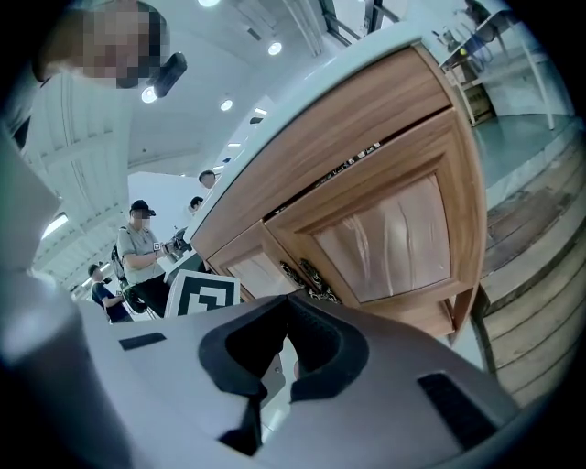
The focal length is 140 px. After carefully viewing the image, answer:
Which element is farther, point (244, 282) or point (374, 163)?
point (244, 282)

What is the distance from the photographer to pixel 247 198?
0.654 feet

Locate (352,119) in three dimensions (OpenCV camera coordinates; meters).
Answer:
(0.060, -0.108, 0.107)

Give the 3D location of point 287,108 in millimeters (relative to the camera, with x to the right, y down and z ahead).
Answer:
(-4, -130, 120)

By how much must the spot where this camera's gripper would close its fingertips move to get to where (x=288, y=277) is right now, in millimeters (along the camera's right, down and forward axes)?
(3, 35, 147)

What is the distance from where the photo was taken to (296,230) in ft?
0.636

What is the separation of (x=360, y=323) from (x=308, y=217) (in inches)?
5.28

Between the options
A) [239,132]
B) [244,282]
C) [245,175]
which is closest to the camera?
[245,175]

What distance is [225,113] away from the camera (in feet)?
14.655

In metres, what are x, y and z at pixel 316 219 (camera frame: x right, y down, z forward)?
(0.032, -0.014, 0.175)

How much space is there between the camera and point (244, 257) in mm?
282

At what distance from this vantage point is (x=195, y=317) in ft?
0.199

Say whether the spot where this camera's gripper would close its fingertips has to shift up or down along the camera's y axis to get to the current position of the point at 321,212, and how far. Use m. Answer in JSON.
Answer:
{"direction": "up", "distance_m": 0.075}

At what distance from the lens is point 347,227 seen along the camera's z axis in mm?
170

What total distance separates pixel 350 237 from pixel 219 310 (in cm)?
16.5

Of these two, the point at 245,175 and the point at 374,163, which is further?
the point at 245,175

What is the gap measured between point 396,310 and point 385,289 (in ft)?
0.247

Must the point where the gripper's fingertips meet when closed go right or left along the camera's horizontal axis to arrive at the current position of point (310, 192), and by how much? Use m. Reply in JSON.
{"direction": "right", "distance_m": 0.031}

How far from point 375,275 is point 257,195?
215 mm

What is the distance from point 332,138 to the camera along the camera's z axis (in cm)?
12.4

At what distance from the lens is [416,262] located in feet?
0.508

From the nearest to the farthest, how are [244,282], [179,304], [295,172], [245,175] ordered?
[179,304] → [295,172] → [245,175] → [244,282]

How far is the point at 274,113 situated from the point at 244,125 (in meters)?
7.328

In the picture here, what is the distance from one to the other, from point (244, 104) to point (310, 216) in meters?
7.220

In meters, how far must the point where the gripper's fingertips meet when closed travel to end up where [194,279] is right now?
0.091

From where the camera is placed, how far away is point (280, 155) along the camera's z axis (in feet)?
0.495

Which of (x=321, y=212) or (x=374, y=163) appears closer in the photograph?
(x=374, y=163)
